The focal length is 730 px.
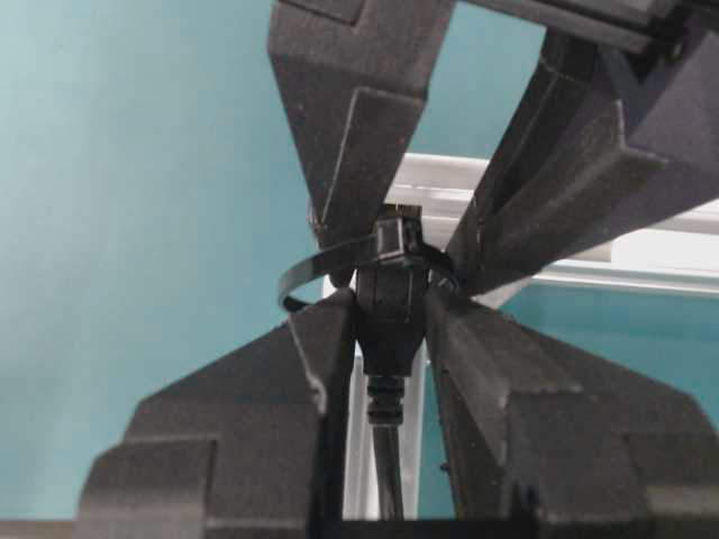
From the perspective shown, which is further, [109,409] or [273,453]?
[109,409]

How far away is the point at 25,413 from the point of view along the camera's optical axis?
212 millimetres

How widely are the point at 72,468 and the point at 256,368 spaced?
136 mm

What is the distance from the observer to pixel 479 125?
23.2 cm

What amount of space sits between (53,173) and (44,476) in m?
0.091

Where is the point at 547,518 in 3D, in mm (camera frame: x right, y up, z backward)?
(21, -27, -81)

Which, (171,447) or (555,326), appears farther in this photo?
(555,326)

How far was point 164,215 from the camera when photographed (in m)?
0.224

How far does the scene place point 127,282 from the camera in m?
0.220

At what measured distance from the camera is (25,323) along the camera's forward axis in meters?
0.217

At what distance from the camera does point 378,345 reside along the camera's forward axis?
14.9 centimetres

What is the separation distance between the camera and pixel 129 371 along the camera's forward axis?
0.707ft

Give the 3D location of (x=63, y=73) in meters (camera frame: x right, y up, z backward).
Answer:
(-0.093, 0.066, -0.233)

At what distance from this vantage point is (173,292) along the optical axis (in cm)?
22.0

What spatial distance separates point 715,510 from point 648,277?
0.133m

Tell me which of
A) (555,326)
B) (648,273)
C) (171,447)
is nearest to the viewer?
(171,447)

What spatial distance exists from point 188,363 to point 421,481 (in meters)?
0.077

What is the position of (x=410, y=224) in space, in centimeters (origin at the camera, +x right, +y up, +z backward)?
(1.1, 1.1, -14.7)

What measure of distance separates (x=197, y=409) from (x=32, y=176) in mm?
169

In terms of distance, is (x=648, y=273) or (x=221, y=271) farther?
(x=221, y=271)

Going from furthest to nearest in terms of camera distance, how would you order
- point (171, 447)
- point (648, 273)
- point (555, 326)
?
point (555, 326), point (648, 273), point (171, 447)

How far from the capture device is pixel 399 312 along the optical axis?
0.149 metres

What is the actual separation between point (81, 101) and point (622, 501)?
20.8 centimetres
